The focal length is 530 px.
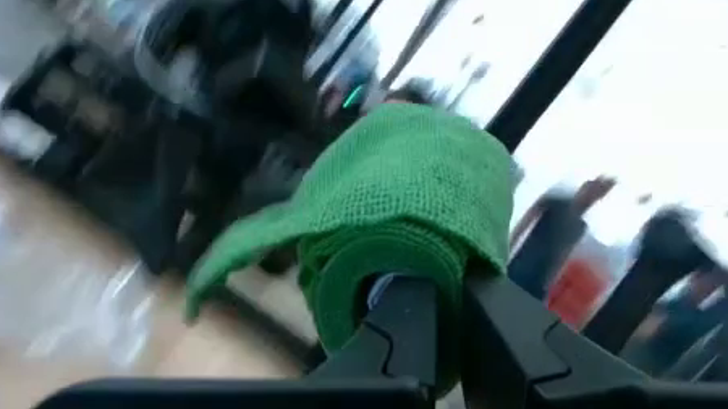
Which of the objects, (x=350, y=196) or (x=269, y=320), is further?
(x=269, y=320)

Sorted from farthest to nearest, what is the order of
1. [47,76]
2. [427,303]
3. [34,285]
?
[34,285], [47,76], [427,303]

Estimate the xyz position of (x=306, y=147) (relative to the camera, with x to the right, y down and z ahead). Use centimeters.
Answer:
(-3.3, -3.3, 30.7)

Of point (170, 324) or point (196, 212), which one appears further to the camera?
point (170, 324)

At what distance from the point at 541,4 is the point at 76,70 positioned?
2816 millimetres

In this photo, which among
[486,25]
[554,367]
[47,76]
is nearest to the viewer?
[554,367]

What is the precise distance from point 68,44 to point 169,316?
303 millimetres

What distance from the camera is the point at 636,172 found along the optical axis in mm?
2933

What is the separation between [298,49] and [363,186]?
254 mm

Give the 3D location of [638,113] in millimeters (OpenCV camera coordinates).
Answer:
(1558, -515, 2861)

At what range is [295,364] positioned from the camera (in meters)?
0.587

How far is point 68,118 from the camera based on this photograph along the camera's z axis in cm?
27.8

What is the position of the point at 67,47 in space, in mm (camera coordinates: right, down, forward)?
(-151, -80, 273)

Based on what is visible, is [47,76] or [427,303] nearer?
[427,303]

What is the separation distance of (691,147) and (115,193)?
3.276m

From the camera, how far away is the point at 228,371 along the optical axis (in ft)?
1.620

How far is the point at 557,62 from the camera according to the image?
0.519m

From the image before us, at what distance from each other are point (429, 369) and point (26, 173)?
62.0 centimetres

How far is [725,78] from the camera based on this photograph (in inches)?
103.24

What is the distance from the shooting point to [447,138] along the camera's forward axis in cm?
11.4

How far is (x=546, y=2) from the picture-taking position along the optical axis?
8.768 ft

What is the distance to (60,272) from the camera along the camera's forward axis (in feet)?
1.497
